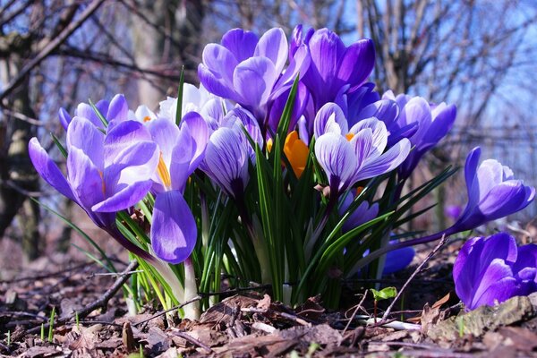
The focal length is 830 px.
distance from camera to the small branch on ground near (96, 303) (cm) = 50
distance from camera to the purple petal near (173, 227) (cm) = 39
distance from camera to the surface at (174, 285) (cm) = 43
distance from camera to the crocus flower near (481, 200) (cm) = 44
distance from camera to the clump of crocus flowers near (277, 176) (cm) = 41
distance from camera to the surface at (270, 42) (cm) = 43
